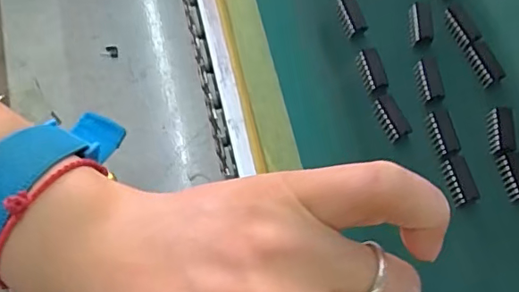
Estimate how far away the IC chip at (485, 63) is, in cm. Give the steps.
Endpoints: (473, 41), (496, 83)
Physical size ~ 2.1 cm
Size in pixels = sqrt((496 - 473)**2 + (83 - 41)**2) = 48 px
Focal length ~ 530 px
Depth = focal length * physical size / size in pixels = 530 * 2.1 / 48 = 23.2 cm
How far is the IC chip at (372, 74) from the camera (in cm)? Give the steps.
Endpoints: (363, 49), (378, 91)
Physical size ~ 2.0 cm
Size in pixels = sqrt((378 - 363)**2 + (91 - 49)**2) = 45 px
Depth = focal length * physical size / size in pixels = 530 * 2.0 / 45 = 23.6 cm
